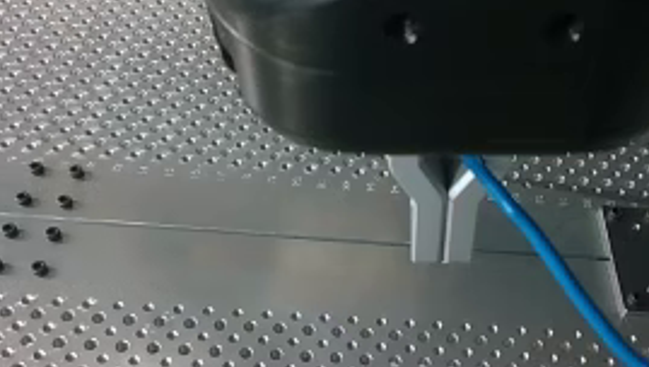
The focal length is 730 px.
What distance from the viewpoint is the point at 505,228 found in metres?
0.569

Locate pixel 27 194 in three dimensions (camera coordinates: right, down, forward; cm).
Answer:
(-22.0, 0.9, 57.1)

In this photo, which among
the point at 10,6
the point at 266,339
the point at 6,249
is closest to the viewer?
the point at 266,339

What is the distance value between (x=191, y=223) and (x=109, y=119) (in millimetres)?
133

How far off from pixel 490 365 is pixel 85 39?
464 millimetres

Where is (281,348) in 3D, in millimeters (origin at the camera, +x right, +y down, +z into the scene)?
(-29, 111, 494)

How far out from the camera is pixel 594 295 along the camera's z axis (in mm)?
529

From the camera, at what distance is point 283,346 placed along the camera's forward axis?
1.622 feet

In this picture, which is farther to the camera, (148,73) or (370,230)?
(148,73)

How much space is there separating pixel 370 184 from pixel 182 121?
0.554 feet

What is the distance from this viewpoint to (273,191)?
1.916 feet

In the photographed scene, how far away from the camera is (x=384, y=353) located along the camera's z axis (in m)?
0.493

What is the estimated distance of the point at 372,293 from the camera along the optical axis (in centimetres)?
52.4

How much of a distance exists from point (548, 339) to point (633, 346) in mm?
61

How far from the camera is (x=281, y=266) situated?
1.763 feet

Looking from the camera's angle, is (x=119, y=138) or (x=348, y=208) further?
(x=119, y=138)

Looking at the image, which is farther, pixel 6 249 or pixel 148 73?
pixel 148 73

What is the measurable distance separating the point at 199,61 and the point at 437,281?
30.7 cm

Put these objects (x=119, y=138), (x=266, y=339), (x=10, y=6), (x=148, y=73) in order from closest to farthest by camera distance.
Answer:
(x=266, y=339) → (x=119, y=138) → (x=148, y=73) → (x=10, y=6)

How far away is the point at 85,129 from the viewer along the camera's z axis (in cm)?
62.1

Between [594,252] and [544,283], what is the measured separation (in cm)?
5.5

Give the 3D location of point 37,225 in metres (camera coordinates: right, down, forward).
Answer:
(-0.207, 0.031, 0.554)

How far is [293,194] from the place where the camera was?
583 mm
